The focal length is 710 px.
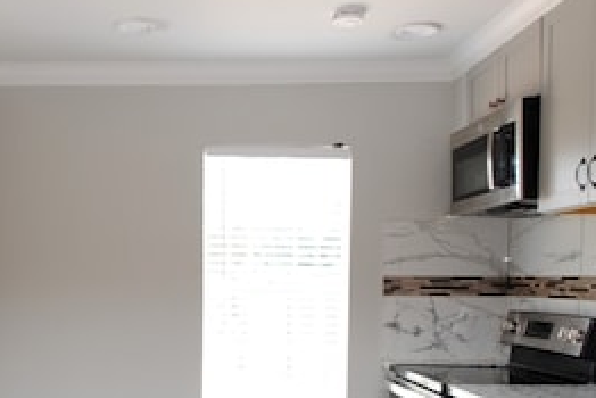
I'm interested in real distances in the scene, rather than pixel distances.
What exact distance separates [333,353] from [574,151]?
1.66 metres

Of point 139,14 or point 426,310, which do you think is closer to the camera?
point 139,14

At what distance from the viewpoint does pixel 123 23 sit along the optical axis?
3.27 meters

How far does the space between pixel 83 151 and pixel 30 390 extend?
1370 mm

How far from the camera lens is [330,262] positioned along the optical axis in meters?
4.08

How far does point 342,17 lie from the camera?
3.33 m

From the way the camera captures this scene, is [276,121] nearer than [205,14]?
No

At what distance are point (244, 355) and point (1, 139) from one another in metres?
1.82

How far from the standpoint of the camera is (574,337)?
3.26m

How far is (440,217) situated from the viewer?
4.14m

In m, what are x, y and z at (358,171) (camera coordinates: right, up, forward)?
(0.30, 0.13, 4.12)

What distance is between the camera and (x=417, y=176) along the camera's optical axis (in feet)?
13.7

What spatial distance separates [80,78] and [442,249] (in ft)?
7.13

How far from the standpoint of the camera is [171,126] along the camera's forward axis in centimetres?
398

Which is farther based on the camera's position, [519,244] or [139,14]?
[519,244]

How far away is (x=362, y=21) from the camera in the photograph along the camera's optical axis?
343 centimetres

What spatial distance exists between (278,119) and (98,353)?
1.63 meters

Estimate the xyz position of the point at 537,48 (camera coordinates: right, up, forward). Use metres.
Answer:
(0.92, 0.58, 3.30)

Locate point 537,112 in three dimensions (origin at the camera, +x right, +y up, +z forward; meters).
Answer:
(0.93, 0.32, 3.26)

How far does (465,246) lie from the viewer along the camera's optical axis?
4112 mm

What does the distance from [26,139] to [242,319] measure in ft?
5.14
